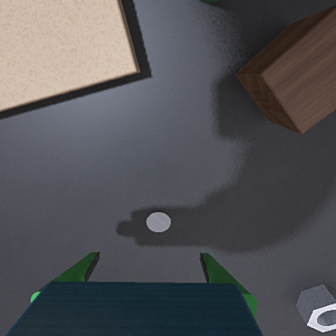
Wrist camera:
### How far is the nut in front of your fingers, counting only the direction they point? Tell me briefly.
Looks like 3.9 centimetres.

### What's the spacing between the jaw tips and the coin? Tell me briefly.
About 3.4 centimetres straight-line.

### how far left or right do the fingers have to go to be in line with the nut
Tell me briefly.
It's 16.2 centimetres right.

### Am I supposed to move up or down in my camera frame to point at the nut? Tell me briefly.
The answer is down.

